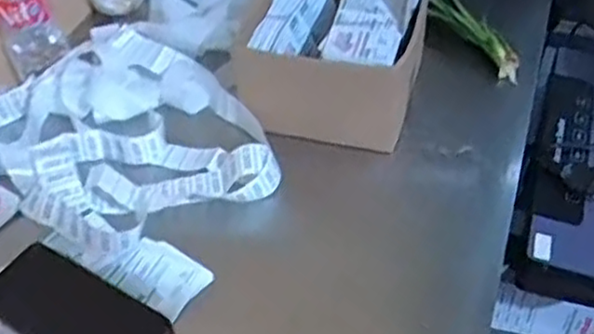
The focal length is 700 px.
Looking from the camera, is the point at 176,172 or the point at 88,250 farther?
the point at 176,172

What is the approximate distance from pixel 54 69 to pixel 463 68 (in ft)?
1.543

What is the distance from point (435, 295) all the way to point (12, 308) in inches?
16.52

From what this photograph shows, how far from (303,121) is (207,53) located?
0.201m

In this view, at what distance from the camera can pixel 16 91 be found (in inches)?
32.01

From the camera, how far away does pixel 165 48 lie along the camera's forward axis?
0.850 m

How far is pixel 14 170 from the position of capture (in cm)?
68.9

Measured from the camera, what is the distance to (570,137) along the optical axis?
2.439 feet

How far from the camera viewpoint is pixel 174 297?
2.088 feet

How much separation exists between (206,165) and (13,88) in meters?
0.244

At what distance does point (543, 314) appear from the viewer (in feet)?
2.522

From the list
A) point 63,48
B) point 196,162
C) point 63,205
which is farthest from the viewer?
point 63,48

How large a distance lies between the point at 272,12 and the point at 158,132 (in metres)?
0.184

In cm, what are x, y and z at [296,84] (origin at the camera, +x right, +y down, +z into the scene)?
(0.0, -8.6, 74.2)

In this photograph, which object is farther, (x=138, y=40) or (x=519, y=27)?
(x=519, y=27)

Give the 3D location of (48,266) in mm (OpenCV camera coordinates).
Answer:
(-224, 91, 651)

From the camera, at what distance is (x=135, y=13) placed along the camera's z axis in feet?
3.204

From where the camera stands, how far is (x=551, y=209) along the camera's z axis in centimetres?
69.1

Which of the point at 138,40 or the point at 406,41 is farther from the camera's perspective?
the point at 138,40

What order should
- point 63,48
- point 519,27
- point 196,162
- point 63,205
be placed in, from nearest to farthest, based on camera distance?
point 63,205
point 196,162
point 63,48
point 519,27

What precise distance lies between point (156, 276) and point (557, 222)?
0.388m

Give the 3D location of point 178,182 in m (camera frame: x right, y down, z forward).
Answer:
(-0.123, 0.017, 0.740)

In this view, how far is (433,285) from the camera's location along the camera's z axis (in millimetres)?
755
